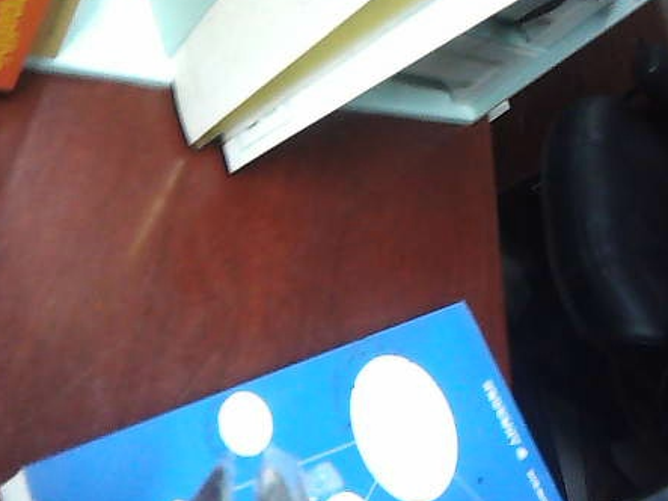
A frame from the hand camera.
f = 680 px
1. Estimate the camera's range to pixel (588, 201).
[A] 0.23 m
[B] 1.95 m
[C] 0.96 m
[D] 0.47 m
[C]
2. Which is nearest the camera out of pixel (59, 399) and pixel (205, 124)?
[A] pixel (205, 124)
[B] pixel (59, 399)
[B]
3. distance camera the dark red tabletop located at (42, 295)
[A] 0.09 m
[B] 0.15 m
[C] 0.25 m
[C]
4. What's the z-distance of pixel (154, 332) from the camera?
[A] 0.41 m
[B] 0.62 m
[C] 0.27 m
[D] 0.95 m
[C]
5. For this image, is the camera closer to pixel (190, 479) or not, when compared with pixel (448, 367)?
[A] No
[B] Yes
[B]
